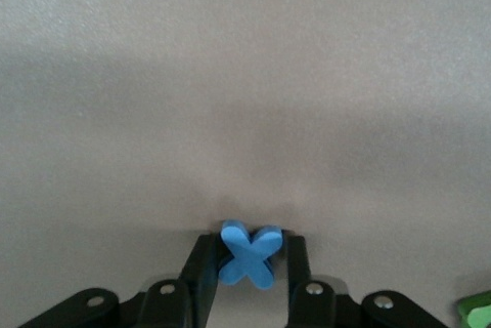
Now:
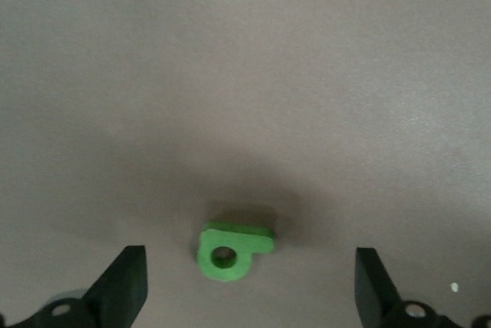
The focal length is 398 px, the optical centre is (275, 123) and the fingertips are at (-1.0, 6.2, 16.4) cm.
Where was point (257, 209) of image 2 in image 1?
out of view
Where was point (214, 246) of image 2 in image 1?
[484, 324]
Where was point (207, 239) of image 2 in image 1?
[474, 320]
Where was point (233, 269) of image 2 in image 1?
out of view
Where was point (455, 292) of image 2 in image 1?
out of view
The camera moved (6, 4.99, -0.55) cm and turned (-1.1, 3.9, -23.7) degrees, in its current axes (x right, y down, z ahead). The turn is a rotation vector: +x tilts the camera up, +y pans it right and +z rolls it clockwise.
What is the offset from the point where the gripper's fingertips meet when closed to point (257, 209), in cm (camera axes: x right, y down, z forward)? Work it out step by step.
In image 1: out of view, so can't triangulate
Depth by eye ≈ 17.4 cm
Right of the camera = (x - centre x) × depth / focal length = (257 - 275) × 17.4 / 398 = -0.8 cm
Down from the camera = (y - centre y) × depth / focal length = (209 - 123) × 17.4 / 398 = 3.8 cm
Offset = (right, down, depth) - fingertips = (-0.8, 3.8, 17.4) - (-1.0, 6.2, 16.4) = (0.2, -2.4, 1.0) cm
Between the fingers? no
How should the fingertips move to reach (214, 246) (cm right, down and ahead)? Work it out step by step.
In image 1: (484, 324)
Lens distortion: small
Without the rotation = (484, 324) rotated by (1.1, -3.9, 23.7) degrees = (357, 369)
Shift in x = 357 - 214 = 143 px
Pixels from centre = 357 - 275 = 82 px
Depth = (focal length × move right - pixels from centre × move ahead) / shift = (398 × 6 - 82 × (-0.55)) / 143 = (2388 - (-45.1)) / 143 = 2433.1 / 143 = 17.0 cm
Right of the camera = (x - centre x) × depth / focal length = (214 - 275) × 17.0 / 398 = -2.6 cm
Down from the camera = (y - centre y) × depth / focal length = (246 - 123) × 17.0 / 398 = 5.3 cm
Offset = (right, down, depth) - fingertips = (-2.6, 5.3, 17.0) - (-1.0, 6.2, 16.4) = (-1.6, -0.9, 0.6) cm
Between the fingers? maybe
